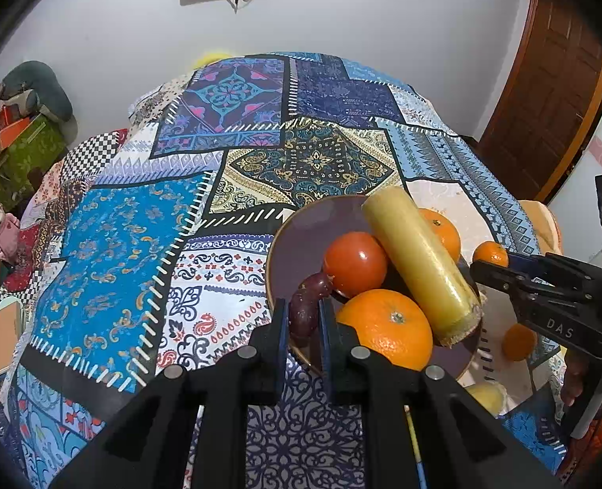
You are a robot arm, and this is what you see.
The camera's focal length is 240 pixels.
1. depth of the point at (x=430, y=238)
Close to 13.4 cm.
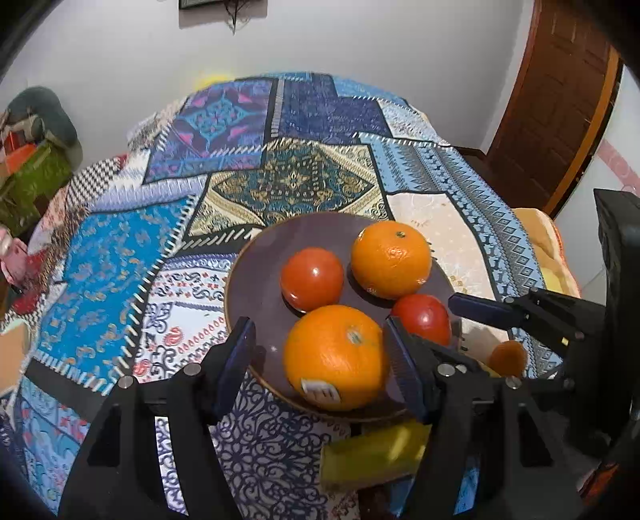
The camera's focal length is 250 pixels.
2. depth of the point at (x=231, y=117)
Close to 35.4 cm.
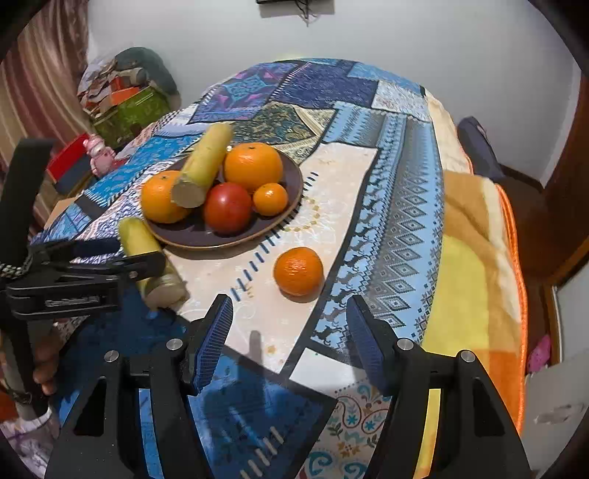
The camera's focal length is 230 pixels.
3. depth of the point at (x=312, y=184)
Close to 25.2 cm.
